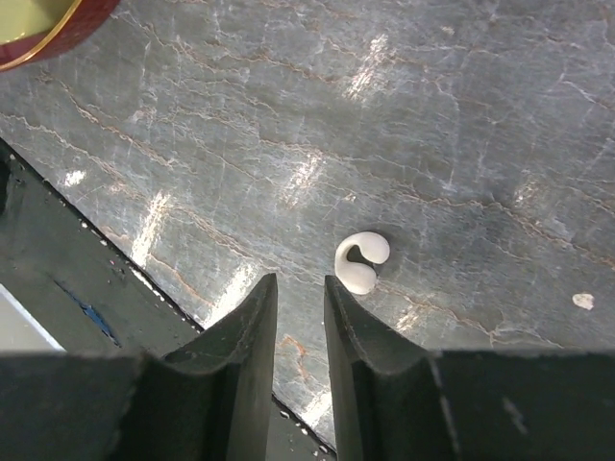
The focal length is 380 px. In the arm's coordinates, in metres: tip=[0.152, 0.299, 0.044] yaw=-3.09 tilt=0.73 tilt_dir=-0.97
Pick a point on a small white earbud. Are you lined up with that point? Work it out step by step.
Small white earbud: at (357, 276)
Spot straight below the gripper: (331, 257)
Error right in the image ≈ 0.016 m
Error up in the image ≈ -0.003 m
Image right, in the arm's axes = (cos(yaw), sin(yaw)) = (cos(-3.09), sin(-3.09)) = (-0.999, -0.052)
Image up, in the arm's axes = (-sin(yaw), cos(yaw)) = (0.052, -0.999)
Move = error right * image right + error up * image up = 0.016 * (-0.999, -0.052) + (-0.003) * (0.052, -0.999) = (-0.016, 0.002) m
New position = tip + move = (0.152, 0.299) + (-0.016, 0.002) = (0.136, 0.301) m
Distance to move = sqrt((-0.016)^2 + 0.002^2) = 0.016 m
Lined up (within 0.02 m)? 0.016 < 0.02, so yes
